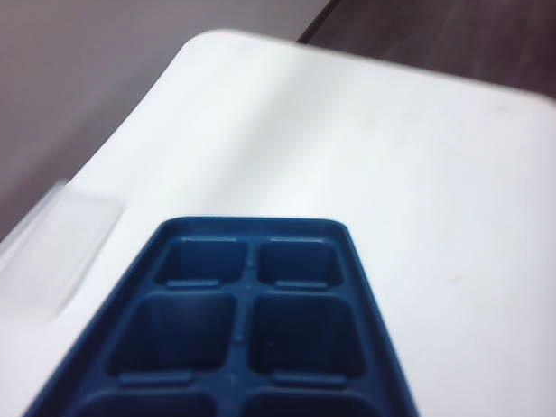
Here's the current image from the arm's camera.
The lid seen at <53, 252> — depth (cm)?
34.2 centimetres

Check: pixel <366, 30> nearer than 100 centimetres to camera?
No

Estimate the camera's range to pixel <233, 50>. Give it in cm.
51.7 centimetres

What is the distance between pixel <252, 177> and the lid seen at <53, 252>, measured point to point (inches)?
7.0 inches

